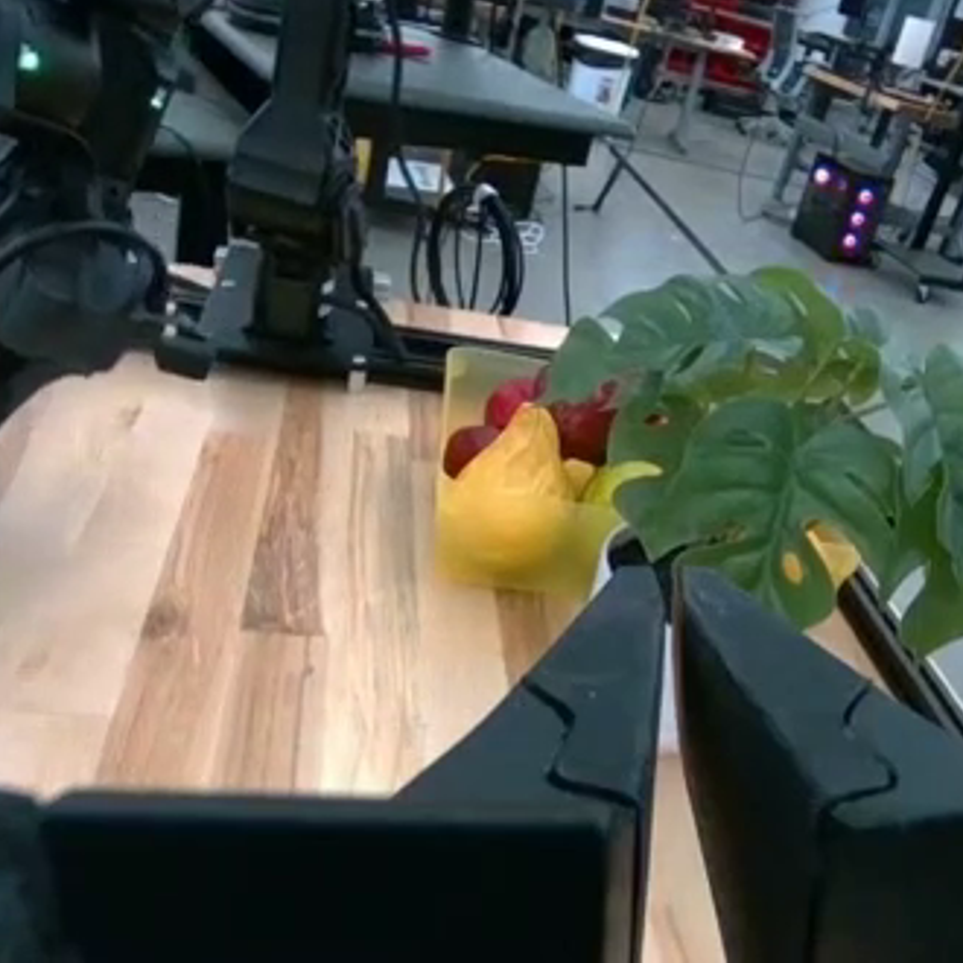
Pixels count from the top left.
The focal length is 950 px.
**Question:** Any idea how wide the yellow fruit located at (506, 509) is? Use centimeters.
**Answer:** 7.8 centimeters.

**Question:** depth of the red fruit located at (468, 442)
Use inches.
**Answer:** 22.6 inches.

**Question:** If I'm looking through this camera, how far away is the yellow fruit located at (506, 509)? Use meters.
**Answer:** 0.520 meters.

